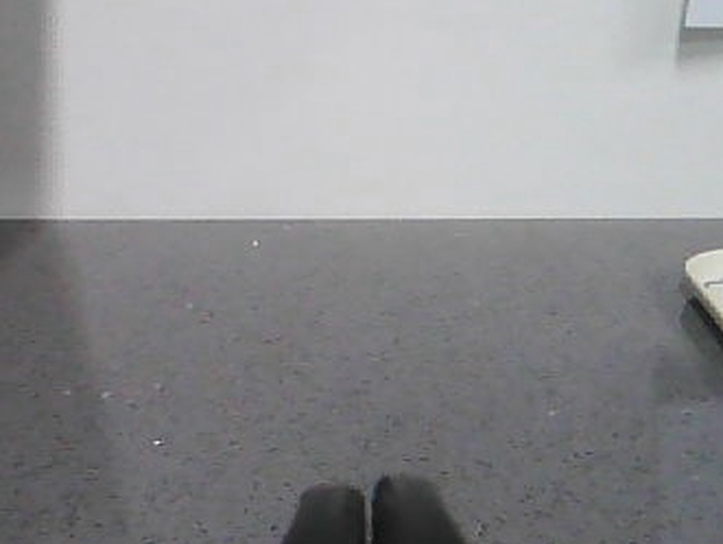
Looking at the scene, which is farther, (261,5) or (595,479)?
(261,5)

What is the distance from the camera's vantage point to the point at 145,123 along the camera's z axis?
0.690 m

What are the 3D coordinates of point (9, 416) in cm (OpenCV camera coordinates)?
(-13.9, 5.7, 42.8)

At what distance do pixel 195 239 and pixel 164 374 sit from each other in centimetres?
19.4

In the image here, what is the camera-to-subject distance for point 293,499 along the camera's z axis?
367 mm

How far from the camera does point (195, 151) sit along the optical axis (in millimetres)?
695

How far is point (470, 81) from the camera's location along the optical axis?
673 millimetres

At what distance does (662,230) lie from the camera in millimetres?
663

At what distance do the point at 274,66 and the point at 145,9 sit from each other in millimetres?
86

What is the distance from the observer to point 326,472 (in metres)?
0.383

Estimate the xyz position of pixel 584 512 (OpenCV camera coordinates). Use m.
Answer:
(0.074, 0.080, 0.358)

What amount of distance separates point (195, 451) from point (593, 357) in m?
0.184

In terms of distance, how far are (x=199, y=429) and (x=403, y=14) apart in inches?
13.39

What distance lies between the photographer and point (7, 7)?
0.666 meters

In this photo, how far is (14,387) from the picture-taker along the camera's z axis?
45.5 cm

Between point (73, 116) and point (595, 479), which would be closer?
point (595, 479)

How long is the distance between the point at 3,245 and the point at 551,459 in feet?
1.251

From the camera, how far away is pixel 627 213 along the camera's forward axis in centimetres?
69.4

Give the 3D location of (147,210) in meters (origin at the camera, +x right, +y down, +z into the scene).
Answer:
(-0.141, -0.040, 0.707)

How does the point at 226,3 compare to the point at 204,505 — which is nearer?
the point at 204,505

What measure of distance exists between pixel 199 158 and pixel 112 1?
0.110 metres
